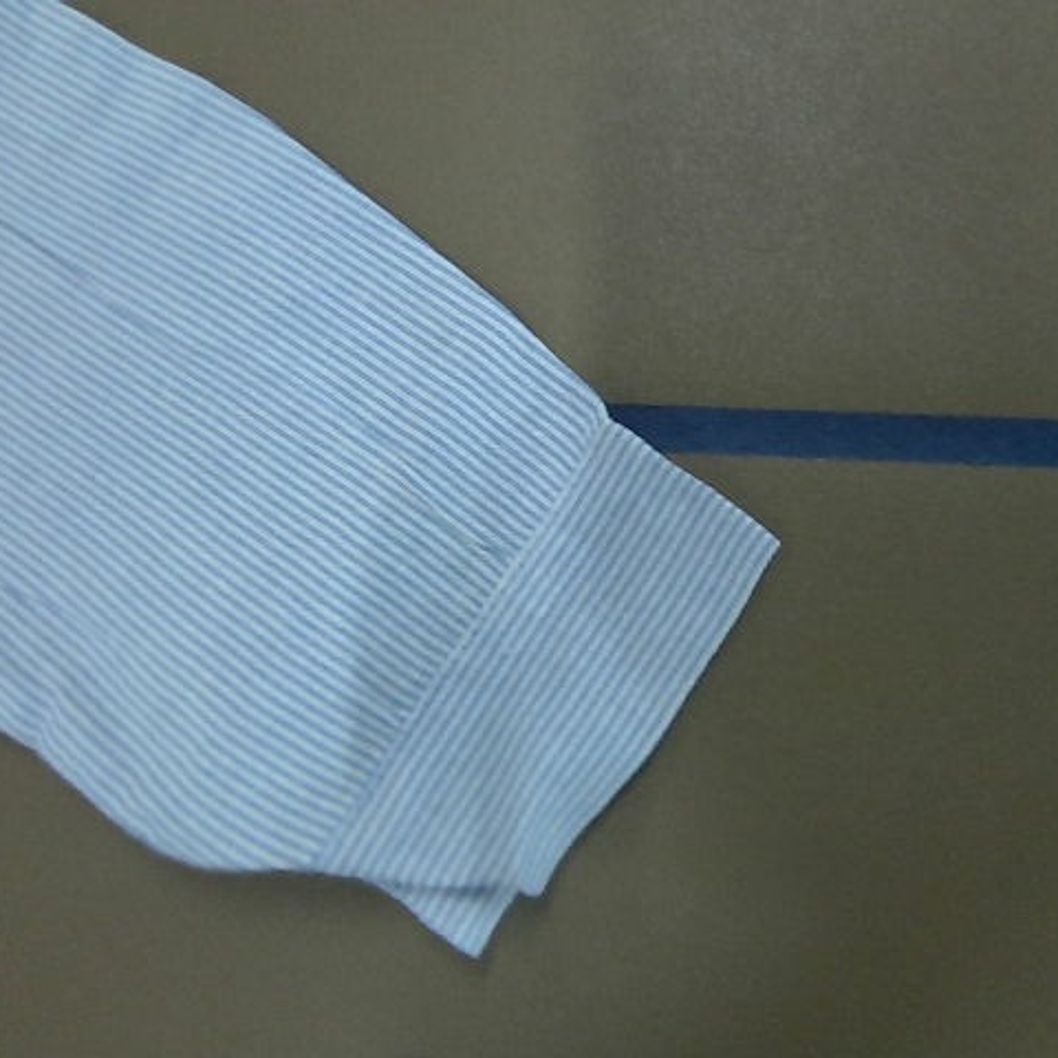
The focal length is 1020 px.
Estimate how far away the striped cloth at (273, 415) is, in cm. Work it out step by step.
Physical size ≈ 13.3 cm
Edges: (37, 750), (405, 230)
Size in pixels = sqrt((405 - 37)^2 + (750 - 230)^2) = 637 px
Depth = focal length * physical size / size in pixels = 1020 * 13.3 / 637 = 21.3 cm
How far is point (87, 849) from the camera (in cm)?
21.2
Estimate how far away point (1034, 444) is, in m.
0.208
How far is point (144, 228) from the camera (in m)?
0.225
